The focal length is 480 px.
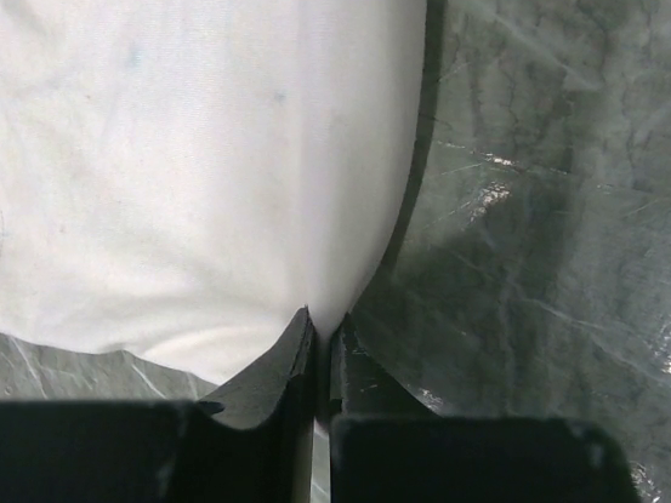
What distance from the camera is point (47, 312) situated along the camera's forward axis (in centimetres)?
21.7

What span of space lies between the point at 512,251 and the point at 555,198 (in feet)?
0.056

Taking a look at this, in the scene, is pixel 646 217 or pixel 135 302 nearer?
pixel 646 217

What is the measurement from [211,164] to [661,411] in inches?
5.82

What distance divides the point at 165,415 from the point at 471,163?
0.111m

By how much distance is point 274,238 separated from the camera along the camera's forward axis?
15.3 cm

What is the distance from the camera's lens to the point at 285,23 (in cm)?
13.9

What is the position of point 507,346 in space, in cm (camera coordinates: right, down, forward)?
(4.8, 2.6, 13.0)

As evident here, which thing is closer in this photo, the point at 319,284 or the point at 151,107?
the point at 319,284

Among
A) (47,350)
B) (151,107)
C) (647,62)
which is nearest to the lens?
(647,62)

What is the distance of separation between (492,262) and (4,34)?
210mm

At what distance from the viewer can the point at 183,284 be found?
174mm

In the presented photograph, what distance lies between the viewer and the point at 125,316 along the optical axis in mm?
192

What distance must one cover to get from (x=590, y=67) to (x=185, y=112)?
0.122 meters

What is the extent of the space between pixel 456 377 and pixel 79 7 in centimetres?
18.0

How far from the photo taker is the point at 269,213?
0.501 ft

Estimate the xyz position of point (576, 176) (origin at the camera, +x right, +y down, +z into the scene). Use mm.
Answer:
(59, -19, 115)

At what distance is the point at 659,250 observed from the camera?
0.359 ft

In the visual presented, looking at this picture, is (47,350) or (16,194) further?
(47,350)

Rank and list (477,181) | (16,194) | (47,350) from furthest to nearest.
(47,350) → (16,194) → (477,181)

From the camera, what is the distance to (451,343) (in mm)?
137

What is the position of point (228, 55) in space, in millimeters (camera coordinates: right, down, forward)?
(-33, -61, 149)

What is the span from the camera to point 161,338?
0.606ft
